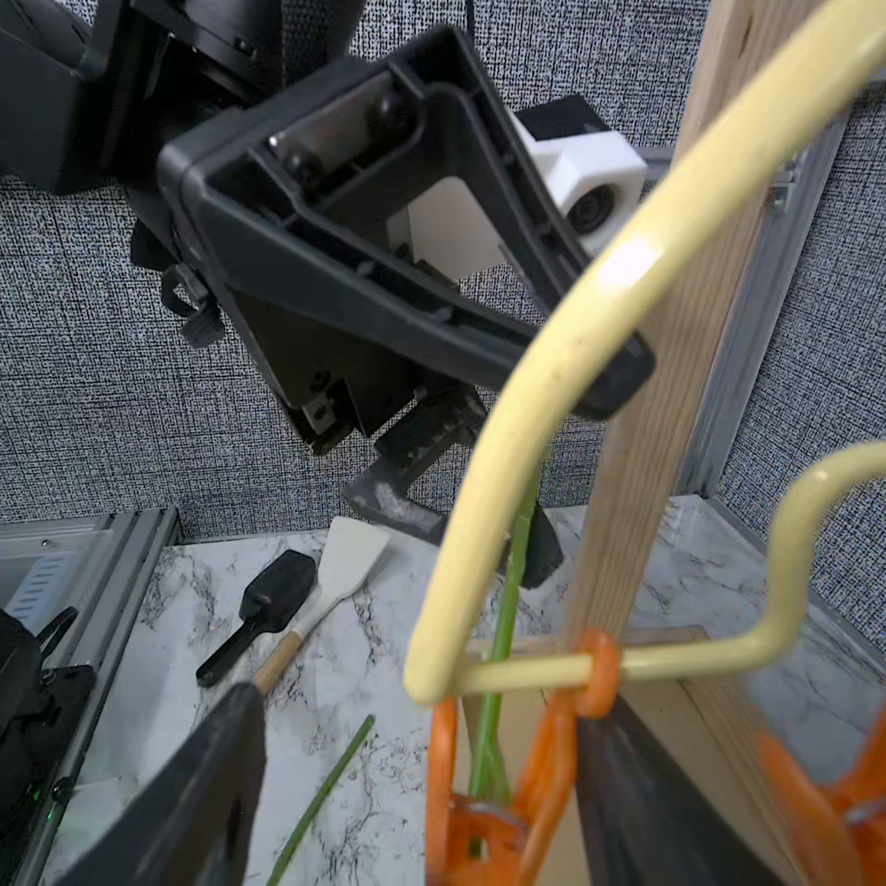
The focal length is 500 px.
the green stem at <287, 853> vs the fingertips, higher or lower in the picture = lower
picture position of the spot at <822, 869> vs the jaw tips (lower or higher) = lower
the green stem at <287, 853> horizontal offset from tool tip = 0.09 meters to the left
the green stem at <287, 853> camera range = 0.34 meters
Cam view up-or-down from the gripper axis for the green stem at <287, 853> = down
